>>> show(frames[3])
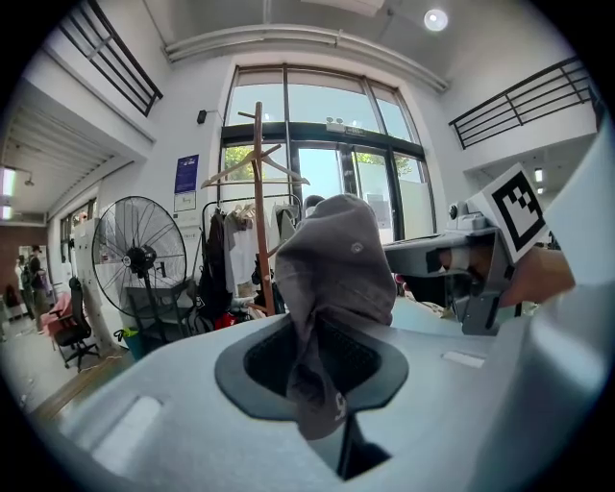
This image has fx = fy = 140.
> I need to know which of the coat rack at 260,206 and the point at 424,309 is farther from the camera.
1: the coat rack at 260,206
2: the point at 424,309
2
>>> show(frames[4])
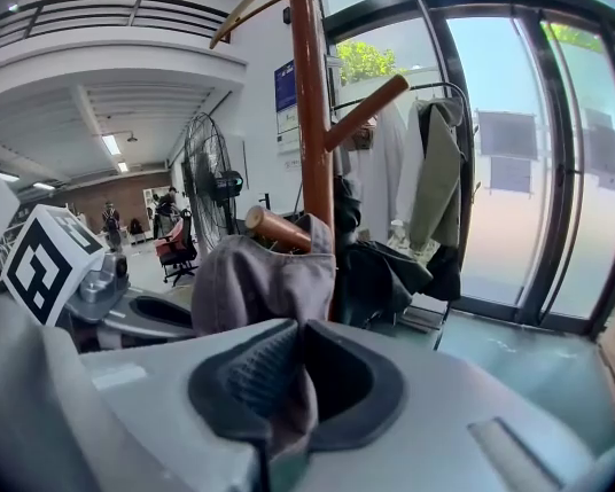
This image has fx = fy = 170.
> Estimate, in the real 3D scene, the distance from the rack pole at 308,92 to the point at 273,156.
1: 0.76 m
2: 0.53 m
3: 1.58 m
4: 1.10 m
3
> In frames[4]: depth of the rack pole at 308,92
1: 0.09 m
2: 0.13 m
2
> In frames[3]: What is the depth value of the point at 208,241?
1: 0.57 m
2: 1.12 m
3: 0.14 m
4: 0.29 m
2
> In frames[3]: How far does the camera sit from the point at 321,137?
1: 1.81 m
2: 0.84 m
1
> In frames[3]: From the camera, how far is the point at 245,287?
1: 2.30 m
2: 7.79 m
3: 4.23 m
1
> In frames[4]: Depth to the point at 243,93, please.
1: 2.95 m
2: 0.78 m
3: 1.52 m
3
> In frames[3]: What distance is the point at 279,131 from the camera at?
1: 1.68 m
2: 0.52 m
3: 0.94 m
1
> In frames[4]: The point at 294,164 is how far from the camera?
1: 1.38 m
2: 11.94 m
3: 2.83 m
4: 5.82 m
1
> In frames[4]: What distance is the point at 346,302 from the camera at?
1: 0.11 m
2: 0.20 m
2
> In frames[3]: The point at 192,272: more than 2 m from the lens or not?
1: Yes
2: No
2
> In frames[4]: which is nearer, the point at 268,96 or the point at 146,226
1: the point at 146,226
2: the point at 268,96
2
